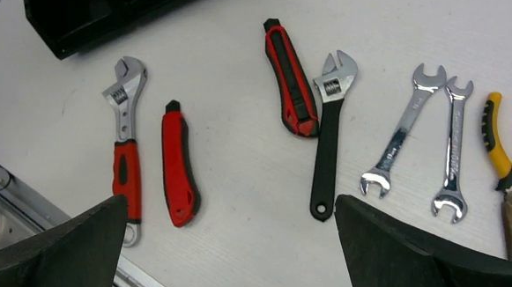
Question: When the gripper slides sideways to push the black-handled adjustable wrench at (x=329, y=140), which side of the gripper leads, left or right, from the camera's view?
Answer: Right

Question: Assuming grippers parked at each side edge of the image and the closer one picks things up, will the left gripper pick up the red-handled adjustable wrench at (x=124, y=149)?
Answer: Yes

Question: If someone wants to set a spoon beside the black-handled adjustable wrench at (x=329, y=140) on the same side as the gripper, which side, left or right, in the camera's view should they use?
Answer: Left

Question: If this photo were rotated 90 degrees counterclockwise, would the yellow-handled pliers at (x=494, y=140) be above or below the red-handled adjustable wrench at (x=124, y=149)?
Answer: Above

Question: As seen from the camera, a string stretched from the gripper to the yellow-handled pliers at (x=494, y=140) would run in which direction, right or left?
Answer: Right

